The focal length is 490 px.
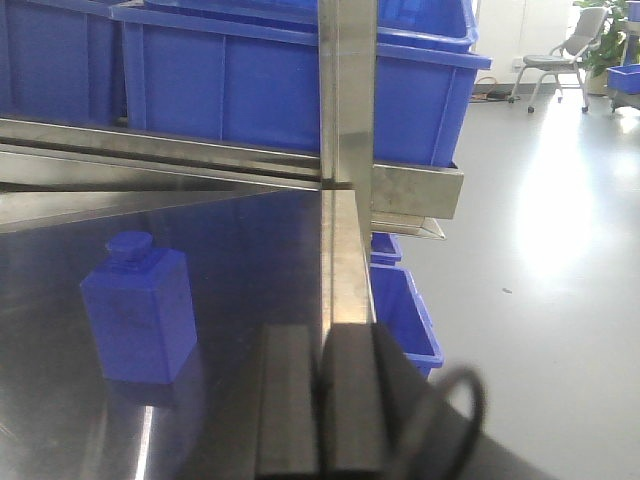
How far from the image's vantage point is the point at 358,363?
9.8 cm

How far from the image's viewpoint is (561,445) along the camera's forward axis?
1132 millimetres

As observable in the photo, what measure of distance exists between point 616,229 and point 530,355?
1.082m

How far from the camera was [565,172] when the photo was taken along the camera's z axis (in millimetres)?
2854

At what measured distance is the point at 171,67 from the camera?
24.32 inches

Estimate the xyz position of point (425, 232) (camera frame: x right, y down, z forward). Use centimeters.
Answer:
(14.8, 1.3, 69.1)

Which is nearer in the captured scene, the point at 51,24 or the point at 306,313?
the point at 306,313

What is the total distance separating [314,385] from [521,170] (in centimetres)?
307.2

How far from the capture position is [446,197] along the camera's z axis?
2.153 feet

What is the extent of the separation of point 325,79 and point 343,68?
0.076 feet

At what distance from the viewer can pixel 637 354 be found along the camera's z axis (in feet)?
4.654

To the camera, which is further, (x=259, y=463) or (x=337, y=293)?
(x=337, y=293)

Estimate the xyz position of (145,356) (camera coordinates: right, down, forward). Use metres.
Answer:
(-0.103, 0.079, 0.292)

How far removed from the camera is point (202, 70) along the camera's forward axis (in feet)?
2.031

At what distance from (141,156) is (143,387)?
41.3cm

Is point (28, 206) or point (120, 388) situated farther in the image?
point (28, 206)

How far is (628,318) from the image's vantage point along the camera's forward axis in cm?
157.3

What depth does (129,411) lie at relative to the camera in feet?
0.880

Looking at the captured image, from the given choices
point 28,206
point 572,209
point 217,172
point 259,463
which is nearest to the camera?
point 259,463

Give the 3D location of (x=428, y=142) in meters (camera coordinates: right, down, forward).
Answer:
(0.143, -0.106, 0.650)

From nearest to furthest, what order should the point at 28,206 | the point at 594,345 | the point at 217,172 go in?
1. the point at 28,206
2. the point at 217,172
3. the point at 594,345

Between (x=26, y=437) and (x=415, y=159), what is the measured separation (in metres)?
0.531

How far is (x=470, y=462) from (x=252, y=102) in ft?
1.988
